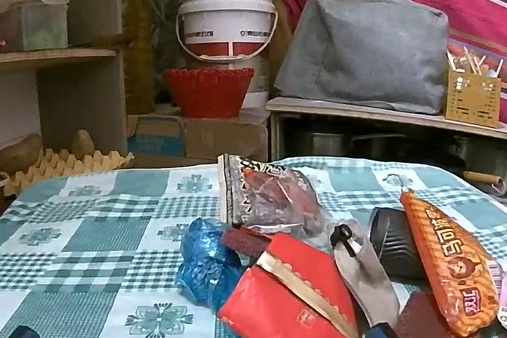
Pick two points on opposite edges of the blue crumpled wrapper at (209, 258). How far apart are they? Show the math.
Physical size ≈ 5.8 cm
Edges: (189, 300), (223, 231)
Apparent size = √((223 - 189)² + (300 - 231)²) = 77 px
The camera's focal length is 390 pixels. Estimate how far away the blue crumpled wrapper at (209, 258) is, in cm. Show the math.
Distance from the camera = focal length · physical size / apparent size = 390 · 5.8 / 77 = 29.4 cm
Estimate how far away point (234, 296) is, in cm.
21.1
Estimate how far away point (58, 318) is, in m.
0.278
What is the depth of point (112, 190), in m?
0.540
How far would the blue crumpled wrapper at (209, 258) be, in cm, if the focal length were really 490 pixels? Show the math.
Distance from the camera = focal length · physical size / apparent size = 490 · 5.8 / 77 = 36.9 cm
